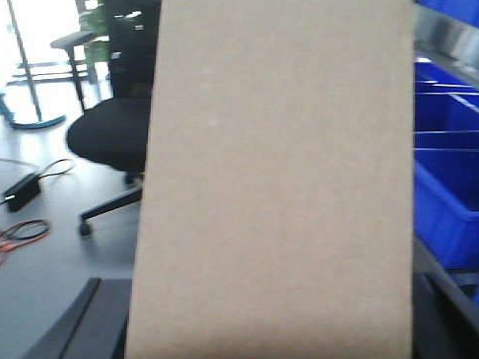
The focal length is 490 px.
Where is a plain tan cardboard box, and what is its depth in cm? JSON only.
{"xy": [275, 152], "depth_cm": 8.2}
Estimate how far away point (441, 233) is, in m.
1.169
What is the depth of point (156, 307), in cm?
7.8
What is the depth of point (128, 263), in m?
1.711
